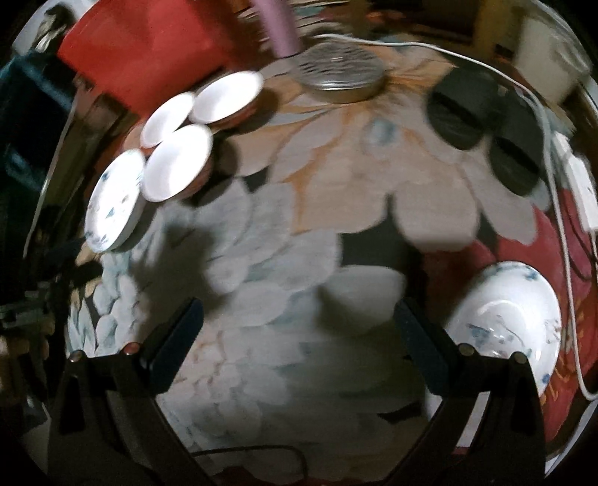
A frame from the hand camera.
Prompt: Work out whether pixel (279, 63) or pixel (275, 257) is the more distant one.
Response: pixel (279, 63)

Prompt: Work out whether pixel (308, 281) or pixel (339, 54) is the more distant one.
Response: pixel (339, 54)

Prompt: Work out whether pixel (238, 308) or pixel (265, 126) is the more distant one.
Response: pixel (265, 126)

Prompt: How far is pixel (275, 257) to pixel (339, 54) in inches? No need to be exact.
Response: 13 inches

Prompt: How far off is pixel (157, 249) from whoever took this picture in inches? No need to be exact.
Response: 11 inches

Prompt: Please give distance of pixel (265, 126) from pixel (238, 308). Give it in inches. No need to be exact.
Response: 10 inches

